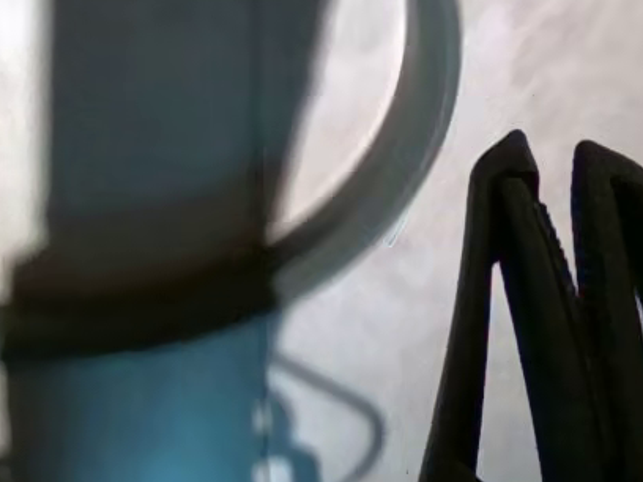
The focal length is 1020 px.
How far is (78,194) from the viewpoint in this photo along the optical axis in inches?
14.88

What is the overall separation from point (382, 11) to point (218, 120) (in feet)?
0.230

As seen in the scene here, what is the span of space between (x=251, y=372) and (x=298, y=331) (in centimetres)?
3.0

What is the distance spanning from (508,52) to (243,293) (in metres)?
0.147

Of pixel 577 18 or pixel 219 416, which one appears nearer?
pixel 577 18

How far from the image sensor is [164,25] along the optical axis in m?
0.327

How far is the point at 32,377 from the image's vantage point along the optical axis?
443 mm

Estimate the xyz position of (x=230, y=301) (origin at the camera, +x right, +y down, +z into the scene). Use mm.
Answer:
(-35, 24, 421)

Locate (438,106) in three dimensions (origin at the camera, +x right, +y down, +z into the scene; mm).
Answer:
(43, -49, 363)

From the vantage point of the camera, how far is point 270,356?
1.490 ft

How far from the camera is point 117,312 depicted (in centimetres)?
42.2

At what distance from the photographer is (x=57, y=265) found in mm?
402

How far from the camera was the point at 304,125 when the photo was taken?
14.44 inches

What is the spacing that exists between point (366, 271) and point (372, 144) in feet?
0.222

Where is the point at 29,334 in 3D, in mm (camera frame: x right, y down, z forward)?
(-113, 37, 424)

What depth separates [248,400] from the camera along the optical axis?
47.2 cm

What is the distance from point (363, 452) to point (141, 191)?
20.2 cm

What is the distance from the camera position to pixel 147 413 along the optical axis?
0.469 metres

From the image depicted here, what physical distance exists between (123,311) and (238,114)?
10.7 cm
